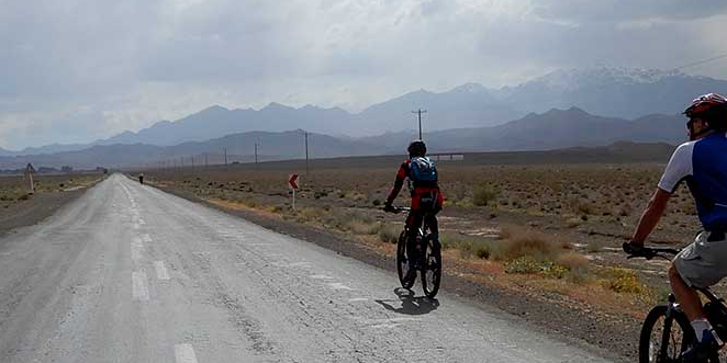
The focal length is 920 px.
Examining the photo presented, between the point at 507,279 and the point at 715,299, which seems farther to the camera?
the point at 507,279

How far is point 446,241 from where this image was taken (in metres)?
23.5

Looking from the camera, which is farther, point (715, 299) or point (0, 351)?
point (0, 351)

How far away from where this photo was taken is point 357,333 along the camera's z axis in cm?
950

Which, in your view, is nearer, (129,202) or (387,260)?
(387,260)

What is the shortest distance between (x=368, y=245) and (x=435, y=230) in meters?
9.77

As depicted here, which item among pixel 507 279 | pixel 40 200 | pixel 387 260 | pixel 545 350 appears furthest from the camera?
pixel 40 200

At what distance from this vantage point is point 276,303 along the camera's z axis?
458 inches

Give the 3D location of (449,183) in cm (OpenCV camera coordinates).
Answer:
(718, 15, 7711)

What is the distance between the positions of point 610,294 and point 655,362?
7.21 metres

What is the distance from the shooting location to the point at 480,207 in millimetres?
45222

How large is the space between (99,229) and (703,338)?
23942mm

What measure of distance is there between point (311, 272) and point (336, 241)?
765 cm

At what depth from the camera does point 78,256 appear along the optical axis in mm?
18879

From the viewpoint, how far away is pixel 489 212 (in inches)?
1641

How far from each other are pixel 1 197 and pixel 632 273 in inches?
2231

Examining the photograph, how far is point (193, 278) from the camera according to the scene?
1455 cm

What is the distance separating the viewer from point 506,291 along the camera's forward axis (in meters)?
13.1

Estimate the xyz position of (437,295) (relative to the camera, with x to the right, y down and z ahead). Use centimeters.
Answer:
(99, 153, 1249)

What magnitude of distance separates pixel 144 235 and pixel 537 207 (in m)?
24.6

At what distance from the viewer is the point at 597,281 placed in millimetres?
15561

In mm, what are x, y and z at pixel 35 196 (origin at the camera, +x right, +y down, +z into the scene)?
(-24709, 1140, 69111)

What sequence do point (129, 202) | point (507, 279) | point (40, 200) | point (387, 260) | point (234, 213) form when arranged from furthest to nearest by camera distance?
1. point (40, 200)
2. point (129, 202)
3. point (234, 213)
4. point (387, 260)
5. point (507, 279)
